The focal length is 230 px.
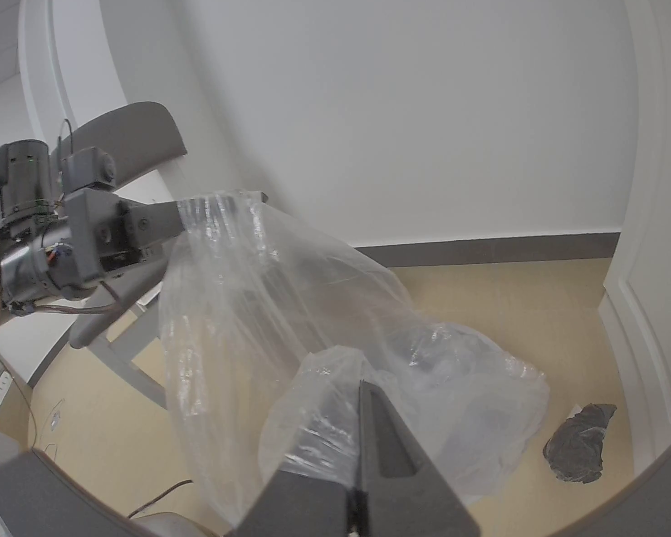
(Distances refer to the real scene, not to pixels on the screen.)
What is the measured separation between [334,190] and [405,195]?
0.711ft

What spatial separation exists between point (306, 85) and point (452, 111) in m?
0.378

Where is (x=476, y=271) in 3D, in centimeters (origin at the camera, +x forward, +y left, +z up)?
(63.9, -42.6, -1.1)

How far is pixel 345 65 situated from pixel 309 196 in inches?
15.95

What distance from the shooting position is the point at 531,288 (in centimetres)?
50.8

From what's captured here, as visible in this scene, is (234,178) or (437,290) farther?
(234,178)

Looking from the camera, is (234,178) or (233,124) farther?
(234,178)

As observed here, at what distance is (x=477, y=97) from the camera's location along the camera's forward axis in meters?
0.391

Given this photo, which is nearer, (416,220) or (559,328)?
(559,328)

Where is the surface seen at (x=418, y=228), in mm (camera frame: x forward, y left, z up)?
(670, -249, 121)

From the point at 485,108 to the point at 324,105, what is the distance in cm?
39.8

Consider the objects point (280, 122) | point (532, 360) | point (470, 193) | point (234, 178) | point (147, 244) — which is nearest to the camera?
point (147, 244)

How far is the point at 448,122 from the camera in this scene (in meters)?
0.456

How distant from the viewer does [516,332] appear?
43.7cm

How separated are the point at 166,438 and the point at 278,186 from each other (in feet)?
2.865

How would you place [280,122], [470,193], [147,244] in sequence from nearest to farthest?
[147,244], [470,193], [280,122]

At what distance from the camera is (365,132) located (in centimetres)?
55.0

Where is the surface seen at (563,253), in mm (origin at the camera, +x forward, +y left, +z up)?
(505, -667, 43)

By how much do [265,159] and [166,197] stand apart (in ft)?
1.087

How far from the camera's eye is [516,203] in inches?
19.61

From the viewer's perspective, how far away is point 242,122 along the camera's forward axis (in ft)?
2.138

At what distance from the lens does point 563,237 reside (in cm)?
48.2

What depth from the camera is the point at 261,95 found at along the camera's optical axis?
0.574m
